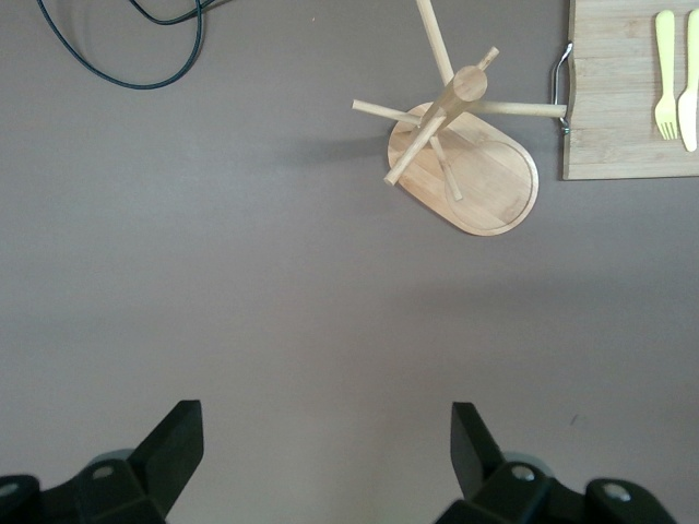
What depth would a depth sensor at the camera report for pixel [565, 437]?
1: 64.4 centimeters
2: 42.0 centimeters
1
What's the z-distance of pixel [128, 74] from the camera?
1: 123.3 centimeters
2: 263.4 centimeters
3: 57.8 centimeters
3
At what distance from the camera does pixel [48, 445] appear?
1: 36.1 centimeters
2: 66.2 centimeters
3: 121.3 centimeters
2
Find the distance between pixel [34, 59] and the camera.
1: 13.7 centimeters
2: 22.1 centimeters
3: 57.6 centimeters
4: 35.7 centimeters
3
